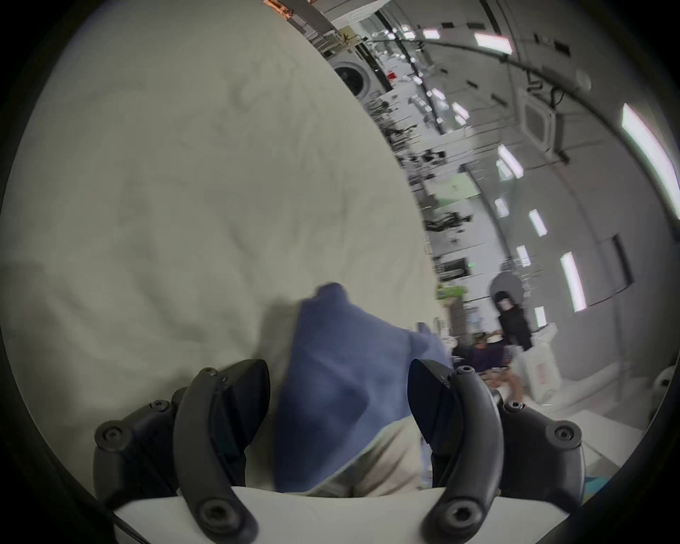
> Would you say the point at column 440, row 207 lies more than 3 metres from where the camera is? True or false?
True.
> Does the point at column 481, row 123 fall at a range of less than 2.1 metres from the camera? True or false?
False.
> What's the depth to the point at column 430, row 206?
4.86 metres.
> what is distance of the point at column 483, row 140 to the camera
4.80 metres.
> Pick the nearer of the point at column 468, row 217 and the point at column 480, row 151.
The point at column 468, row 217.
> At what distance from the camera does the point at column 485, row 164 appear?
5.74 metres.
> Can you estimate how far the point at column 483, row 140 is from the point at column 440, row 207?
3.68 metres.
